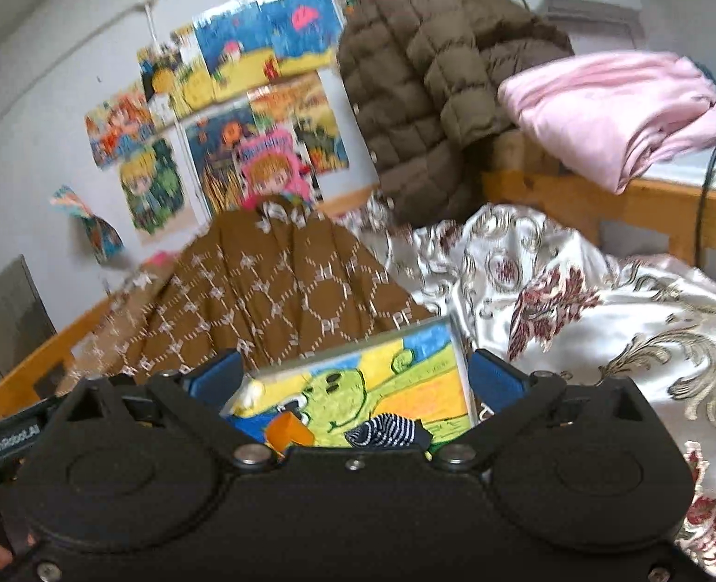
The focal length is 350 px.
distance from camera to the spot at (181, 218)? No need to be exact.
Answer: 1.10 meters, roughly.
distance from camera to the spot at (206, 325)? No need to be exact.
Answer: 0.60 meters, roughly.
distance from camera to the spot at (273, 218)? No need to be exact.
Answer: 0.76 meters, roughly.
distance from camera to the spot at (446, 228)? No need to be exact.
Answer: 0.74 meters, roughly.
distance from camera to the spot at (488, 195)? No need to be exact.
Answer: 0.66 meters, roughly.
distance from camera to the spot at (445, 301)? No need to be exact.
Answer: 0.54 meters, roughly.
